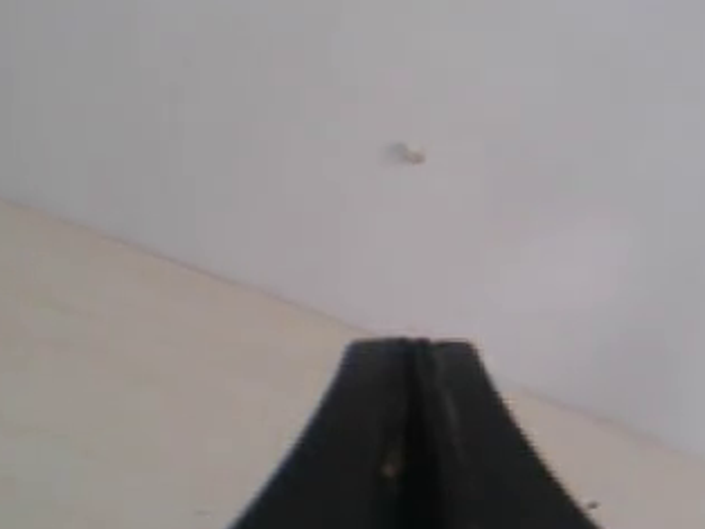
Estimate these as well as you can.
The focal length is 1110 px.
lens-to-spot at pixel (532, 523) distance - 0.083 m
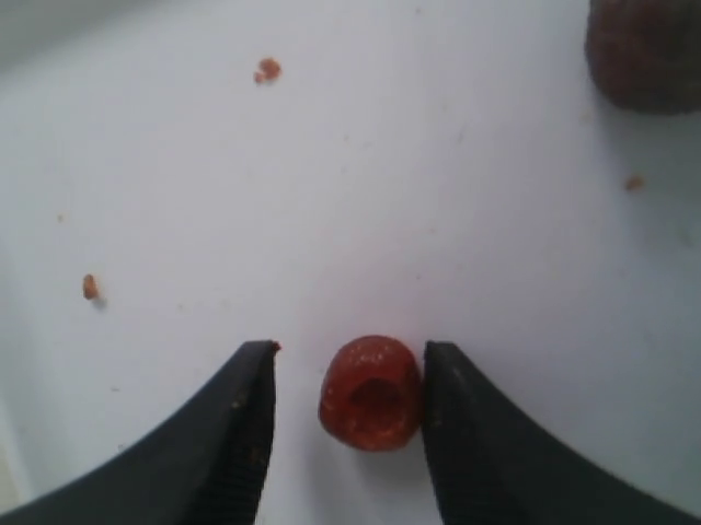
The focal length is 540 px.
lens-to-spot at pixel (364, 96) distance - 0.120 m
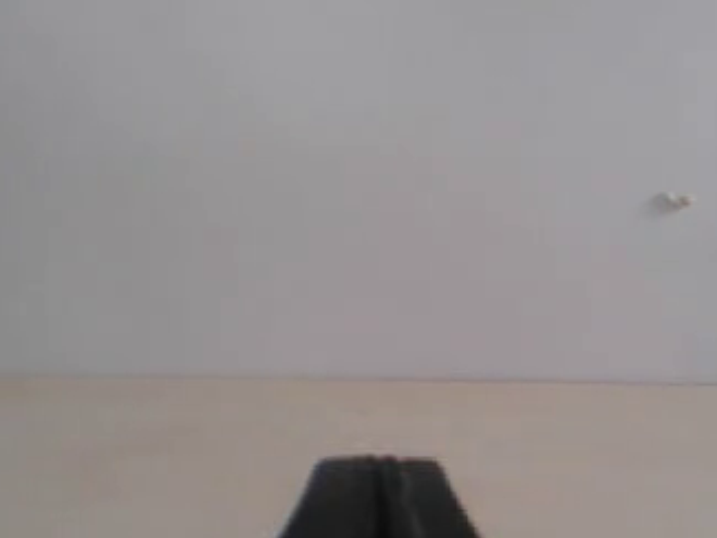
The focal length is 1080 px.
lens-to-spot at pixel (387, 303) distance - 0.700 m
